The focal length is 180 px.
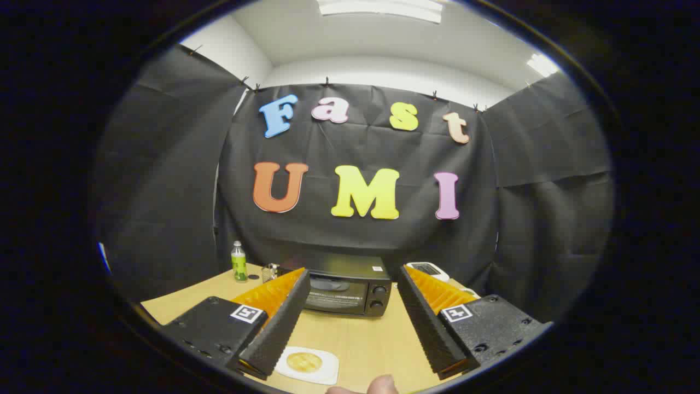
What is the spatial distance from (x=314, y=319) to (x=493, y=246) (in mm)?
1131

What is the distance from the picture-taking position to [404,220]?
860mm

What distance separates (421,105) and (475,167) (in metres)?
0.595

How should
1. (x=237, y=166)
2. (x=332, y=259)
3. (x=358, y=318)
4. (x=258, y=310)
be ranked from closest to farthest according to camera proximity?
(x=258, y=310)
(x=358, y=318)
(x=332, y=259)
(x=237, y=166)

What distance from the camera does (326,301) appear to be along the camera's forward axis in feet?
1.474

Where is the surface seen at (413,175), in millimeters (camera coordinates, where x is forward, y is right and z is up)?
(908, 317, 146)

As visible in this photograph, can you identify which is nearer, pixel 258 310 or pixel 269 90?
pixel 258 310

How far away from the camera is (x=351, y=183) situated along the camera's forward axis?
89.1 centimetres

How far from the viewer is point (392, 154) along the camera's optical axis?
3.036ft

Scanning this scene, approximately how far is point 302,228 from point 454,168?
3.015ft

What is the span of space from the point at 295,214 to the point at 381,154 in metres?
0.577

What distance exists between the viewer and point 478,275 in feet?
2.721

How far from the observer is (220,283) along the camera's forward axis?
45.6 cm

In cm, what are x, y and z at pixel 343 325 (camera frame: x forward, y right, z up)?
(39.6, -3.4, -44.0)

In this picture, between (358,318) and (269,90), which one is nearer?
(358,318)

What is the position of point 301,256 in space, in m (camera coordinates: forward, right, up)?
(0.576, -0.192, -0.234)

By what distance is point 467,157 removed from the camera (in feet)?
2.949

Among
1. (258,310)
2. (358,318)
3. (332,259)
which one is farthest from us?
(332,259)

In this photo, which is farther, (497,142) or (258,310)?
(497,142)

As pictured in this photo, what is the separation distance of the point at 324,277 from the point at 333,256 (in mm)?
188

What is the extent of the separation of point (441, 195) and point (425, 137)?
410 millimetres

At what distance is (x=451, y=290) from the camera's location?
89mm

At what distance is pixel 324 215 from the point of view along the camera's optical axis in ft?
2.788
